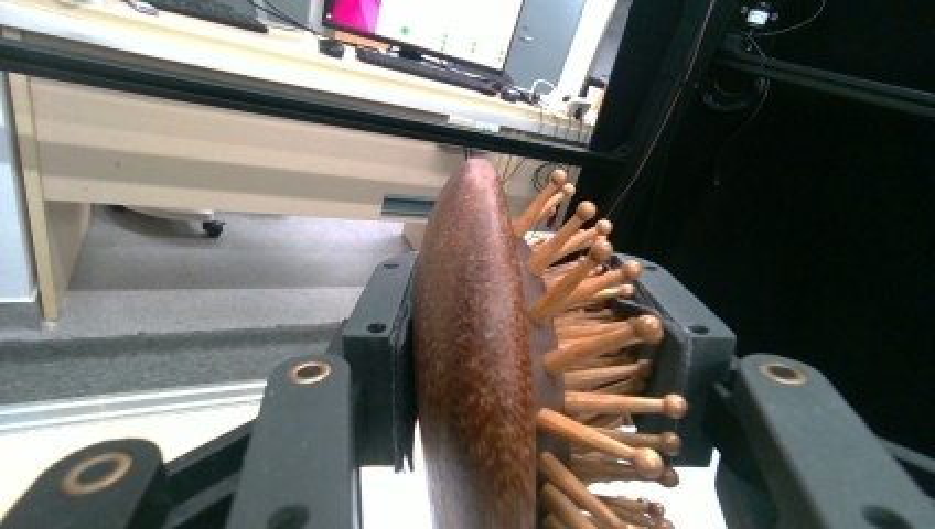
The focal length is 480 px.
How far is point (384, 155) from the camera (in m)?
1.346
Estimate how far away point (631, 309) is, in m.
0.095
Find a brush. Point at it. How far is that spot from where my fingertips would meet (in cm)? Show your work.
Where the fingertips would meet: pixel (512, 291), depth ≈ 11.2 cm
Brush: pixel (554, 419), depth ≈ 7.9 cm
Ahead = object depth - fingertip depth = 7.9 - 11.2 = -3.3 cm
Right of the fingertips ≈ 0.4 cm
Down from the fingertips ≈ 1.9 cm
Distance = √(ahead² + right² + down²) = √((-3.3)² + 0.4² + 1.9²) = 3.8 cm
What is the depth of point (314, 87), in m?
1.118
